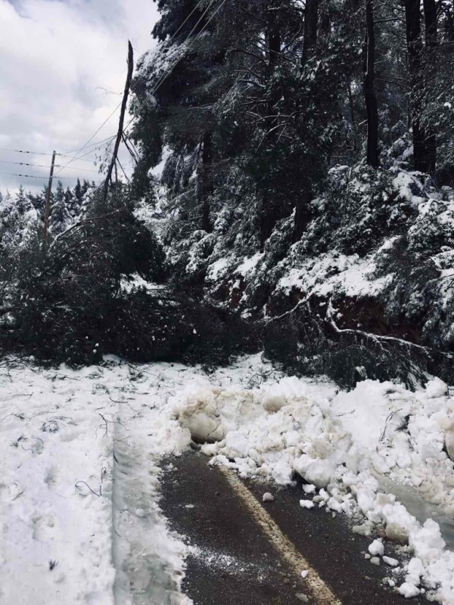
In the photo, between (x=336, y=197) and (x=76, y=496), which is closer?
(x=76, y=496)

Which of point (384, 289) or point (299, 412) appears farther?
point (384, 289)

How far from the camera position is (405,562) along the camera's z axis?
2.72 metres

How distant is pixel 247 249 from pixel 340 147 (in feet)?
14.3

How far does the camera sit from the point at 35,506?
2.93 meters

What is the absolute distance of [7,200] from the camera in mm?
65188

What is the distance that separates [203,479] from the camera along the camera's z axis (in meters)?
3.88

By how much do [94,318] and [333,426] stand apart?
526cm

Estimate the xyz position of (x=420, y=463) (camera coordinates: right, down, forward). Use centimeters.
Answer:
(180, 150, 374)

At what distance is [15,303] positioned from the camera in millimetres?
7461

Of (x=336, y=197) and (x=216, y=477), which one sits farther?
(x=336, y=197)

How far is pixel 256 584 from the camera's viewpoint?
2547 mm

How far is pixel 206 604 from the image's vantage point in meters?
2.37

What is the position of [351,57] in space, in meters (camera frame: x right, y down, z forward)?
(2.87, -5.67, 9.27)

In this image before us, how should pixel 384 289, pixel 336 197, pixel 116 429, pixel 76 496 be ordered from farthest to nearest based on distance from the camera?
pixel 336 197, pixel 384 289, pixel 116 429, pixel 76 496

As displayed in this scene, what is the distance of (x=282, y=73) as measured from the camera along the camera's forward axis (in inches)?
383

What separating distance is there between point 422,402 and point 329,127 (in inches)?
295

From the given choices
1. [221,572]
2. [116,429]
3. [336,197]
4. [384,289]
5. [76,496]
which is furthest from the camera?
[336,197]

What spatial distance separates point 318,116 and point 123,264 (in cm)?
580

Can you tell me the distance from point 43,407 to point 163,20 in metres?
19.5

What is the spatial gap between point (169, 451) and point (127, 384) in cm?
239

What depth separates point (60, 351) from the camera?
7.14 m

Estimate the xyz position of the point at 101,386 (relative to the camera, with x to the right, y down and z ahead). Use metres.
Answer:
(-1.96, 1.31, 6.28)
